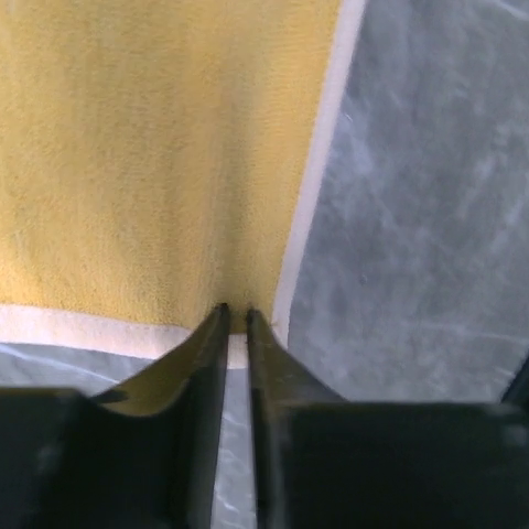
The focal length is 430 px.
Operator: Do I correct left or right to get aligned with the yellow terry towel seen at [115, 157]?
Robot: Left, judging by the image.
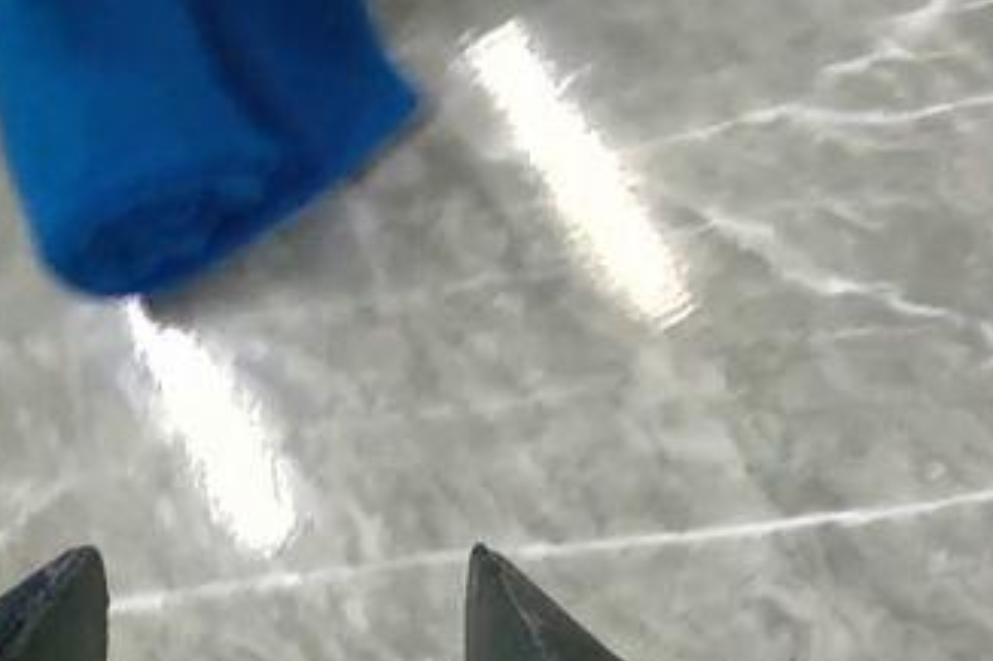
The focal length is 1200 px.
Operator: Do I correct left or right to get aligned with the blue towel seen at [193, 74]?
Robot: Left, judging by the image.
